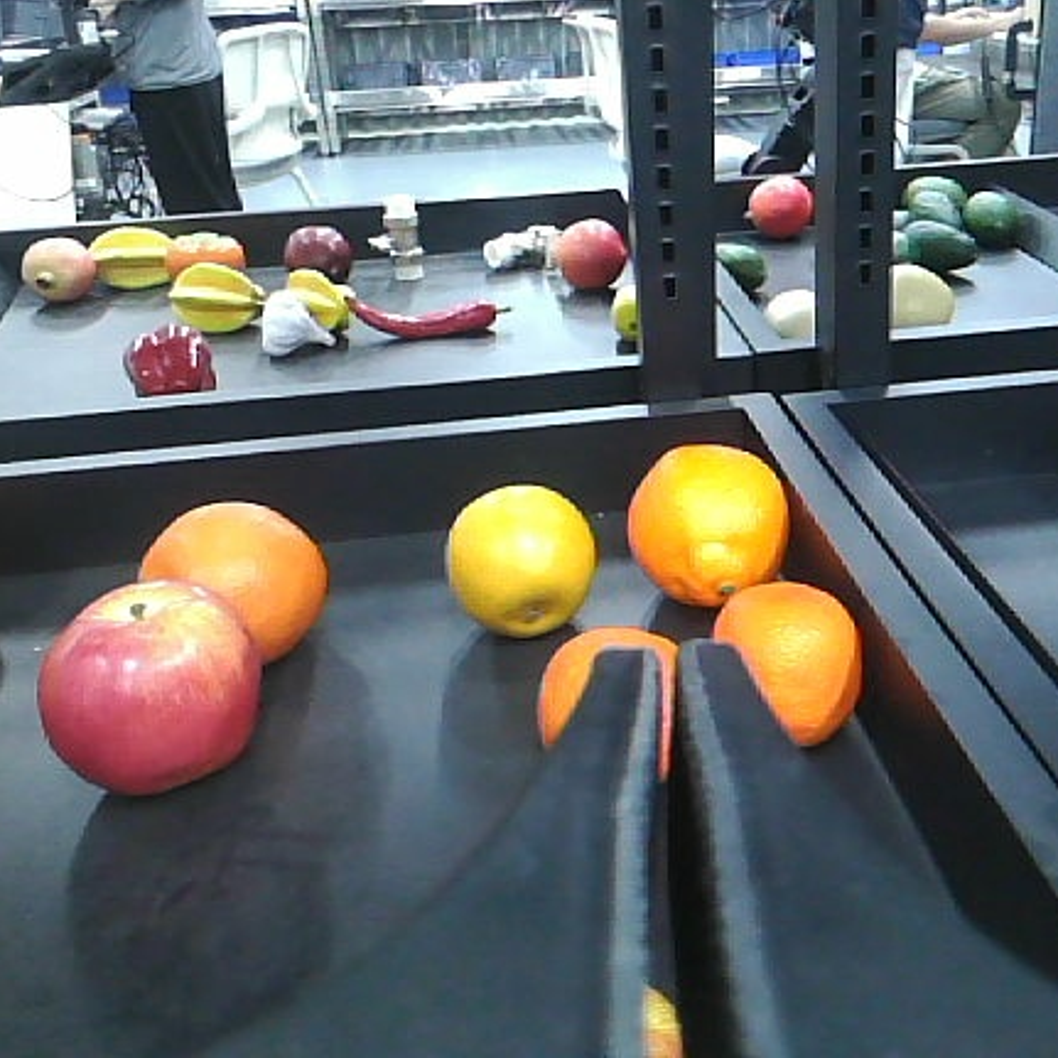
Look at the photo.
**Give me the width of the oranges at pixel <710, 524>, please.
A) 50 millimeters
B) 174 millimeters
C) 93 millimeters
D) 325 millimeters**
C

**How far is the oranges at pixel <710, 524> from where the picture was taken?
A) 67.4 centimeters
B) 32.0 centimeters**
A

